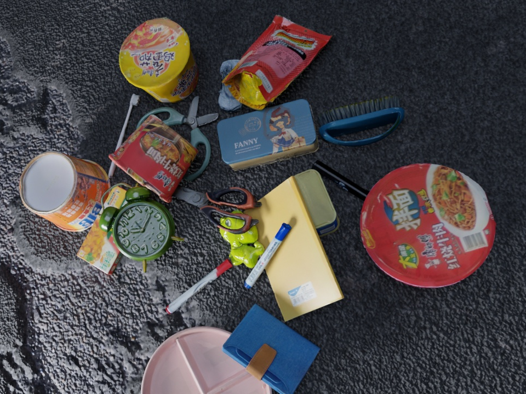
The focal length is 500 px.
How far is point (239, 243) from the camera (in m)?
0.87
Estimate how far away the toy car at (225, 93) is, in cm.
95.7
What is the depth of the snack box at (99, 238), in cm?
96.4
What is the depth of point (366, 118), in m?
0.83
